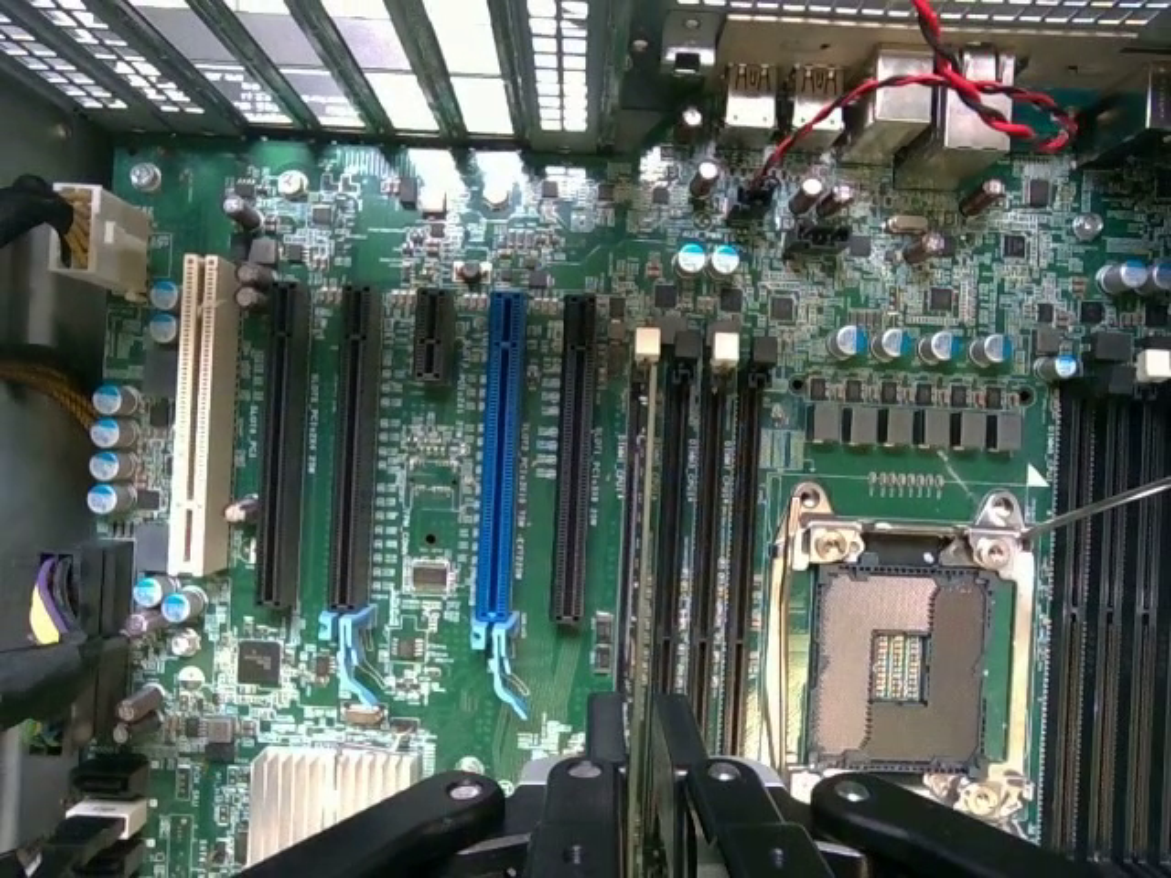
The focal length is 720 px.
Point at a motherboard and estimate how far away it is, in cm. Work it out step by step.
Pixel: (485, 430)
Edges: (96, 507), (1051, 511)
Apparent size = sqrt((1051 - 96)**2 + (511 - 507)**2) = 955 px
Real size ~ 27.0 cm
Distance = focal length * real size / apparent size = 720 * 27.0 / 955 = 20.4 cm
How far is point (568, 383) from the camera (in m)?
0.20
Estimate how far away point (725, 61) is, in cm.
18.8
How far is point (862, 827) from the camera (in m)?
0.09
